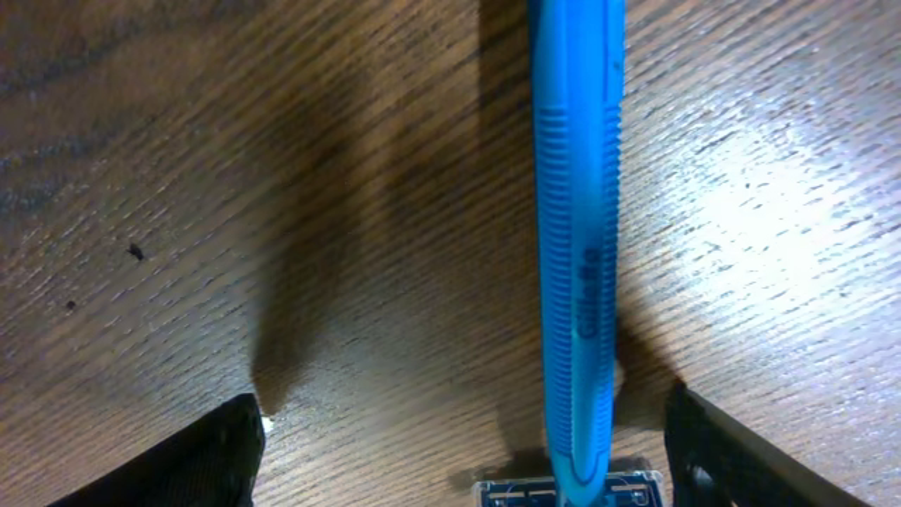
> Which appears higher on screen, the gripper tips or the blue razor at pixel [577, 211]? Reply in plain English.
In the frame, the blue razor at pixel [577, 211] appears higher than the gripper tips.
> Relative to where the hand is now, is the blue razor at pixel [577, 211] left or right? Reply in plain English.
The lateral correction needed for the blue razor at pixel [577, 211] is to the right.
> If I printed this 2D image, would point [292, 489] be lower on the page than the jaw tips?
Yes.
